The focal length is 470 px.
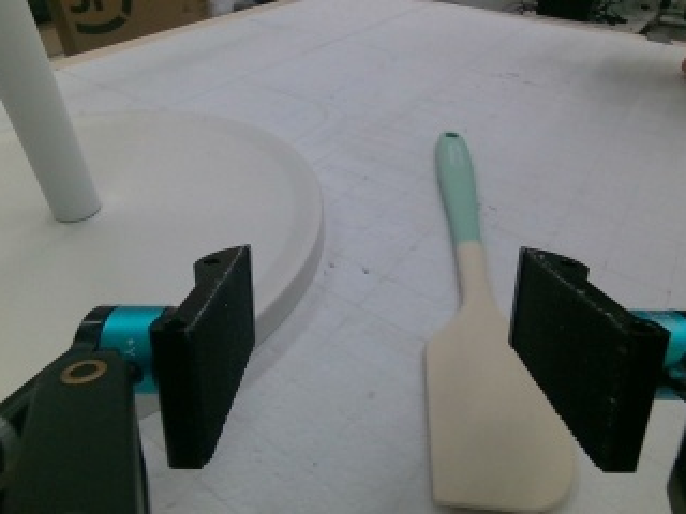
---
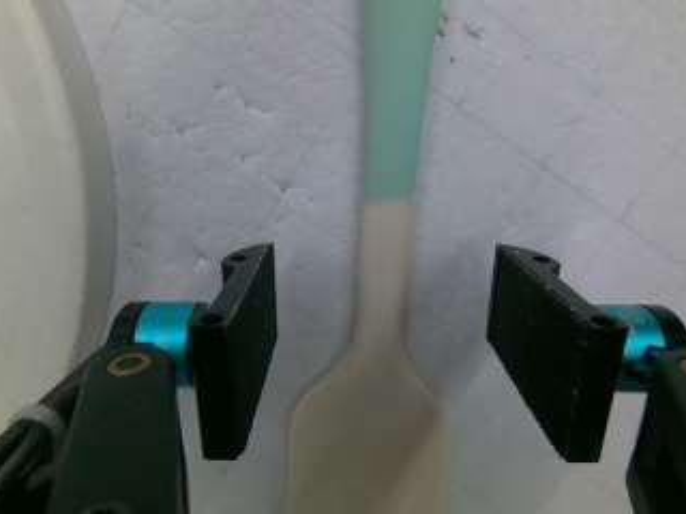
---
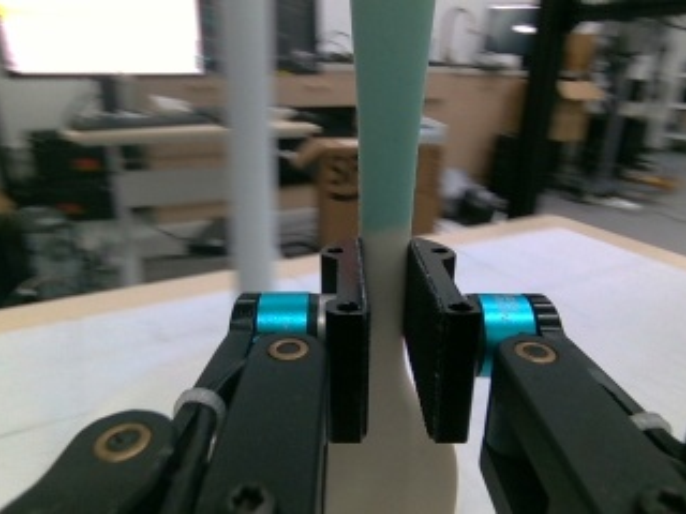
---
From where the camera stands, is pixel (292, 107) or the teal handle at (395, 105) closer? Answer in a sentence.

In the comparison between pixel (292, 107) and the teal handle at (395, 105), the closer to the camera is the teal handle at (395, 105).

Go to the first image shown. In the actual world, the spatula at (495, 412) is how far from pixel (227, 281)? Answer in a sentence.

The Euclidean distance from the spatula at (495, 412) to pixel (227, 281) measures 9.4 cm.

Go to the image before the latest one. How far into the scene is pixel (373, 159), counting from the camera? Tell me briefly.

The camera's distance to pixel (373, 159) comes out to 10.4 cm.

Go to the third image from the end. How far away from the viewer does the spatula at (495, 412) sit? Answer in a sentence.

Along the camera's viewing axis, the spatula at (495, 412) is 13.9 cm out.

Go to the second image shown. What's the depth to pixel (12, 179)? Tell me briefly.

The range from the camera to pixel (12, 179) is 9.3 cm.

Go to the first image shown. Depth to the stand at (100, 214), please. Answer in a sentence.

The photo places the stand at (100, 214) at a depth of 19.6 cm.

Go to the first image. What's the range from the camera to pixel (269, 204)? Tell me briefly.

Pixel (269, 204) sits 20.8 cm from the camera.

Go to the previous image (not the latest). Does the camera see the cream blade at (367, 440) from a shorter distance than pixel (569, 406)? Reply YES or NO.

NO

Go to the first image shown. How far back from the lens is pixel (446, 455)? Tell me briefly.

The camera sees pixel (446, 455) at a depth of 12.9 cm.

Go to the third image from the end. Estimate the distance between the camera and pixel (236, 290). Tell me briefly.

In camera coordinates, pixel (236, 290) has a depth of 9.3 cm.

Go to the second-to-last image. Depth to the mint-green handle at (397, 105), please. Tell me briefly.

The mint-green handle at (397, 105) sits 10.1 cm from the camera.

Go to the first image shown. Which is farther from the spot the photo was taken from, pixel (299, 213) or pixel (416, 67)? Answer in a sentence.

Of pixel (299, 213) and pixel (416, 67), the more distant from the viewpoint is pixel (416, 67).

